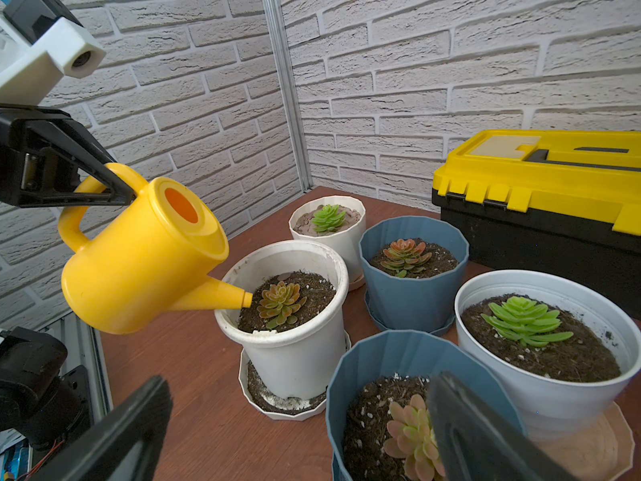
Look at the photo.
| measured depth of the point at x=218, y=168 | 78.0 centimetres |
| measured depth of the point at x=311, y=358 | 30.5 centimetres |
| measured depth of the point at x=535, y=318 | 27.5 centimetres |
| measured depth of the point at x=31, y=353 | 30.6 centimetres |
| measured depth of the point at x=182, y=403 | 38.2 centimetres |
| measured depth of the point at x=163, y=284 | 22.2 centimetres |
